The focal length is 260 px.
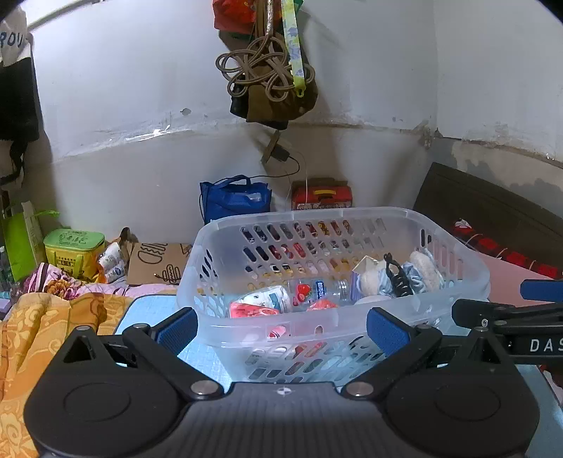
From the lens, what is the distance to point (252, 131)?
89.1cm

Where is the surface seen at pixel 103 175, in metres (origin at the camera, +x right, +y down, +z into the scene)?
(-0.675, -0.281, 0.800)

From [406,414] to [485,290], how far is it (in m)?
0.195

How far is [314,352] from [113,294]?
0.791m

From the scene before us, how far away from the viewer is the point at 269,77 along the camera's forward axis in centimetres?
62.6

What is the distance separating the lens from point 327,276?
33.7 centimetres

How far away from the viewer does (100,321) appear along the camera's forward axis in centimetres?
61.3

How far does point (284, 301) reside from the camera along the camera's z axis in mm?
290

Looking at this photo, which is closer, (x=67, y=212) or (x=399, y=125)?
(x=67, y=212)

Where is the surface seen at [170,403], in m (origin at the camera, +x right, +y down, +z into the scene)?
(-0.026, 0.036, 0.050)

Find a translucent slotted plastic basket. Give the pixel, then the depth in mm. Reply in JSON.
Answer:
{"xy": [352, 225], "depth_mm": 322}

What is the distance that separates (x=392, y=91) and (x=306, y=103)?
538mm

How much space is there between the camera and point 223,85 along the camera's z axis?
785 mm

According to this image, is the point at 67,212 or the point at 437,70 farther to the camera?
the point at 437,70

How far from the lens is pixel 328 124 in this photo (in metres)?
0.947

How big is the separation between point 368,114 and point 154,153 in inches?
34.23

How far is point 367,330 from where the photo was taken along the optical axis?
13.6 cm

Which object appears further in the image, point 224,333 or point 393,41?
point 393,41

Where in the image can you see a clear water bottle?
[317,291]
